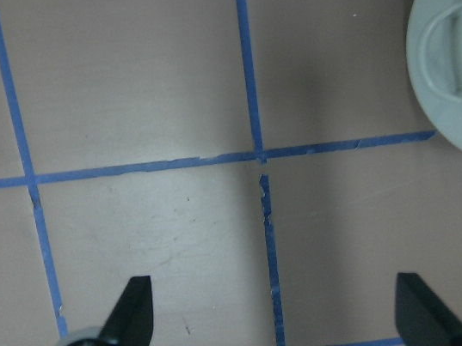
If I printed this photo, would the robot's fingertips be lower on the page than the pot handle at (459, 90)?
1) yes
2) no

1

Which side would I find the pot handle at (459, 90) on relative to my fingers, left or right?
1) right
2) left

1

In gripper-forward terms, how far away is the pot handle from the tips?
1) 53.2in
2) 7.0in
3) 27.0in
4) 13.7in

2

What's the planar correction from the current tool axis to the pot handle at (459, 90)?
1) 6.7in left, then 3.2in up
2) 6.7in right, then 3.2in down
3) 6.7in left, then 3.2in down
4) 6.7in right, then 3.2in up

4

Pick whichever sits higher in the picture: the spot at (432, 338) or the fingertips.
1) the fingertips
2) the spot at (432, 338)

1

